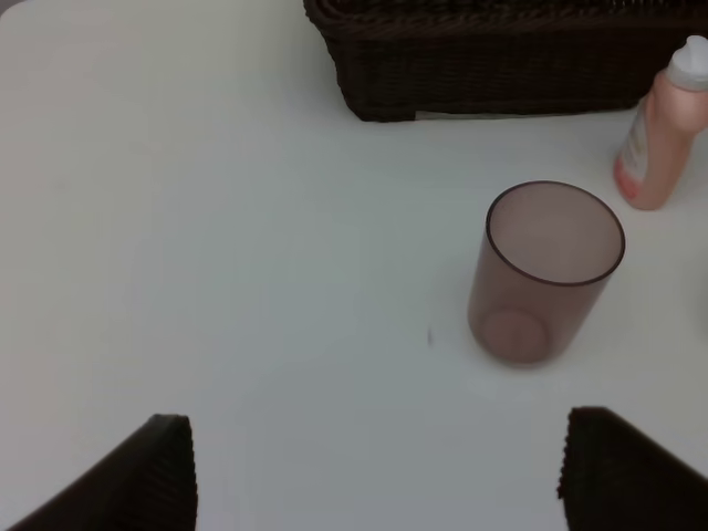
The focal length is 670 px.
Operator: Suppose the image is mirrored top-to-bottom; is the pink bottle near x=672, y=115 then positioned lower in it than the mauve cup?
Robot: yes
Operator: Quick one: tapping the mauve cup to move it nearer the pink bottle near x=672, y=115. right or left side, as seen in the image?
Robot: left
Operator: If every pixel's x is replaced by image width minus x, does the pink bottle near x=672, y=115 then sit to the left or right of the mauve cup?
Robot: left
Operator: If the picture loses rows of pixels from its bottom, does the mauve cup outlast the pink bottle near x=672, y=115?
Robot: no
